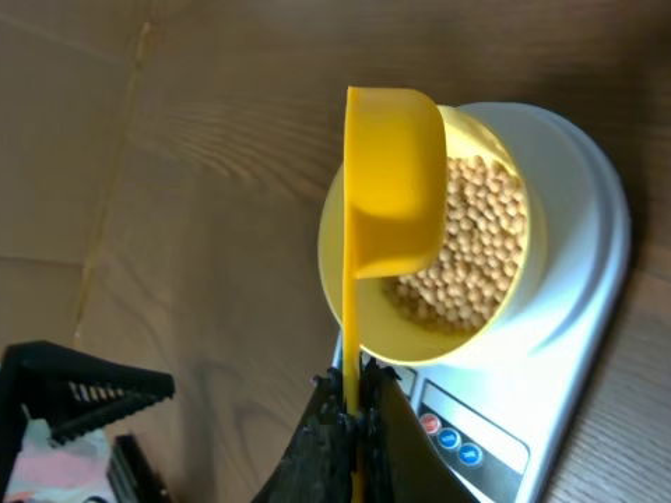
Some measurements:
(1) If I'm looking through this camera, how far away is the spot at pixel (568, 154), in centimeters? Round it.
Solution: Close to 20 cm.
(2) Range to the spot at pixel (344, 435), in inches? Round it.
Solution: I'd estimate 3 in.
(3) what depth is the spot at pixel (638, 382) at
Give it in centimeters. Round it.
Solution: 20 cm or so.
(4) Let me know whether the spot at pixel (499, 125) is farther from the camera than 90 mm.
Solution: Yes
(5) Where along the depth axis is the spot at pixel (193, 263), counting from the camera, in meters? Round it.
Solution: Roughly 0.56 m.
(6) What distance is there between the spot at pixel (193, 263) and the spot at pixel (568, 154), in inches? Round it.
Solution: About 18 in apart.
